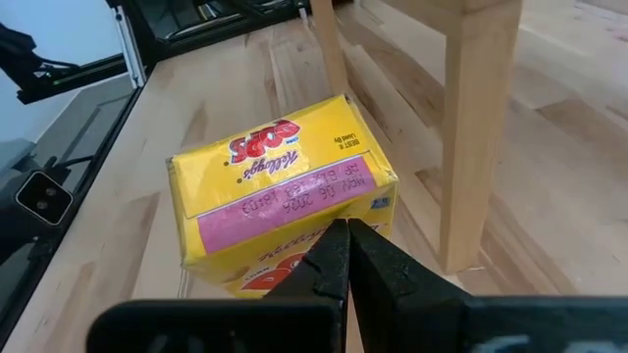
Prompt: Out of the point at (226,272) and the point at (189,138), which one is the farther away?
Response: From the camera's viewpoint, the farther of the point at (226,272) and the point at (189,138) is the point at (189,138).

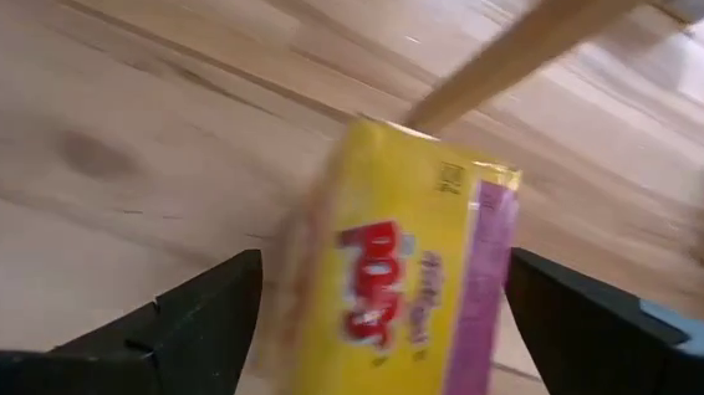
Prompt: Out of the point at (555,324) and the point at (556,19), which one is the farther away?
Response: From the camera's viewpoint, the farther of the point at (555,324) and the point at (556,19) is the point at (556,19).

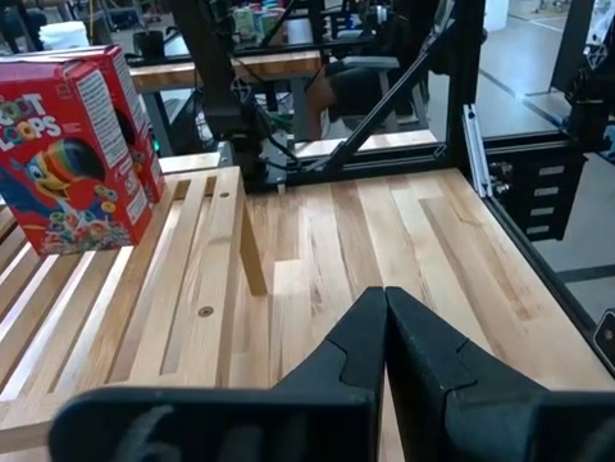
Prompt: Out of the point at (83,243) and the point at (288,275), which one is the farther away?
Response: From the camera's viewpoint, the farther of the point at (83,243) and the point at (288,275) is the point at (288,275).

